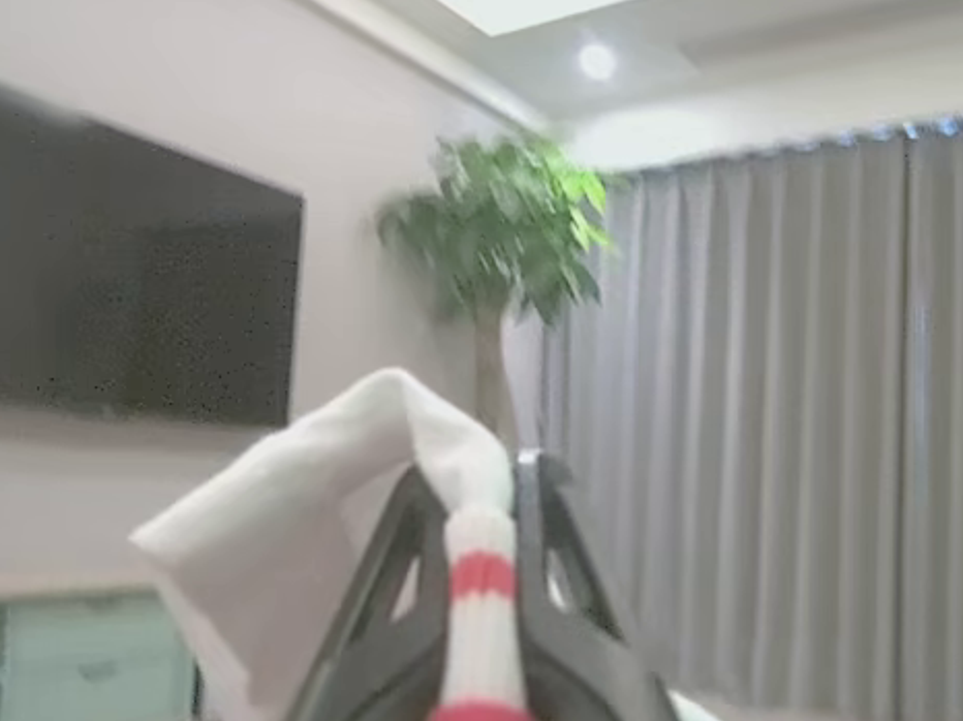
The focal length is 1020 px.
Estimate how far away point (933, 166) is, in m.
3.508
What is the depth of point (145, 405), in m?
2.547
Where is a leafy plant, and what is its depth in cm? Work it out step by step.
Location: (501, 226)
Edges: (379, 214), (564, 311)
Size in pixels = √((564 − 379)² + (311 − 214)²) = 209 px
Actual size ≈ 69.8 cm
Distance from the camera = focal length × actual size / size in pixels = 1020 × 69.8 / 209 = 340.7 cm
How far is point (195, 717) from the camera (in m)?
2.330
